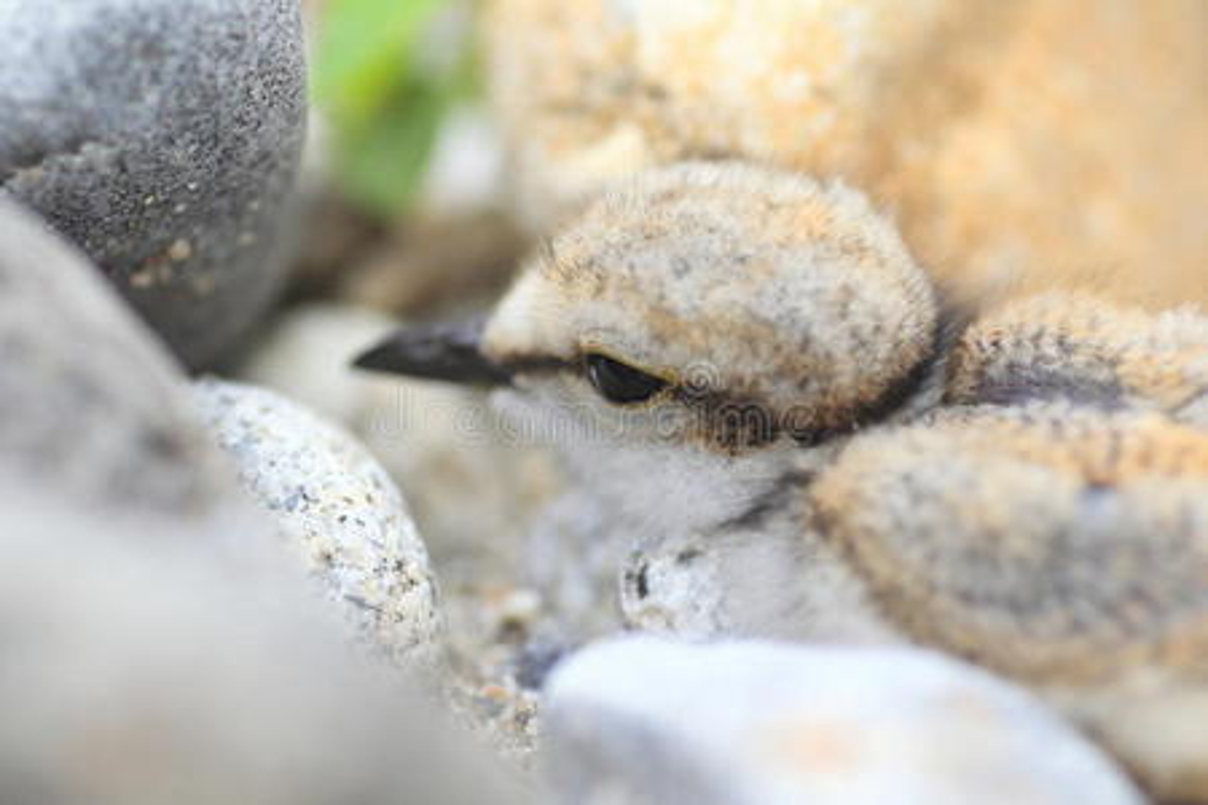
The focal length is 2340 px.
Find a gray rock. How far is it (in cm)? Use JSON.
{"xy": [331, 513], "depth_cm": 14.8}
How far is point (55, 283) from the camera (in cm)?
12.2
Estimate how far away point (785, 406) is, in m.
0.145
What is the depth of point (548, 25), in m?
0.184
